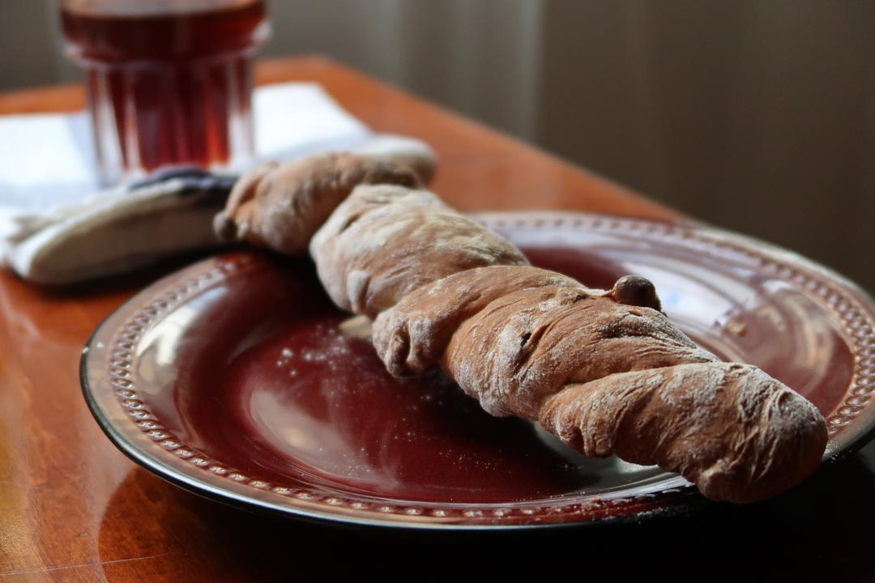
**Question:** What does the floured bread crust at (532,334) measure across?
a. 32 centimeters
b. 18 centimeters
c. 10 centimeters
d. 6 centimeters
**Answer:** d

